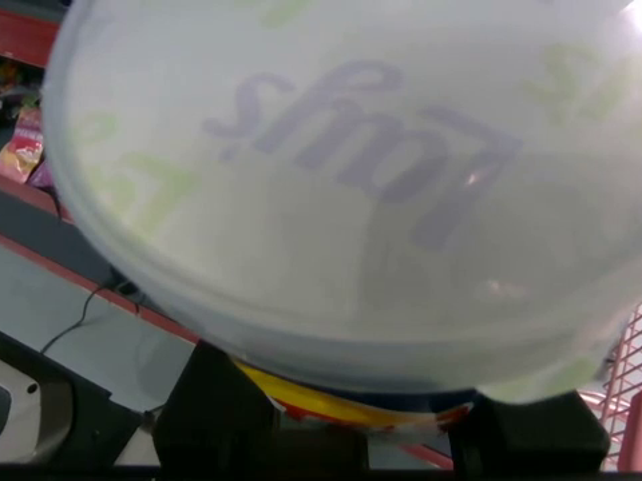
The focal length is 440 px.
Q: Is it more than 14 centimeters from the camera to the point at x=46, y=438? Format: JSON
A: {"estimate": true}
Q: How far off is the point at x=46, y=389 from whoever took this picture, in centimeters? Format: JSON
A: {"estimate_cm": 34}
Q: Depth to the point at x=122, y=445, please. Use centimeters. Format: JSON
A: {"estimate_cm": 32}
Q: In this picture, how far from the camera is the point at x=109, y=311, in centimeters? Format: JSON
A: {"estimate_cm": 123}
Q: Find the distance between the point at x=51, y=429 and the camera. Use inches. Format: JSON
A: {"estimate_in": 13}
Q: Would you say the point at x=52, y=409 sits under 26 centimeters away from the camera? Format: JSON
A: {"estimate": false}
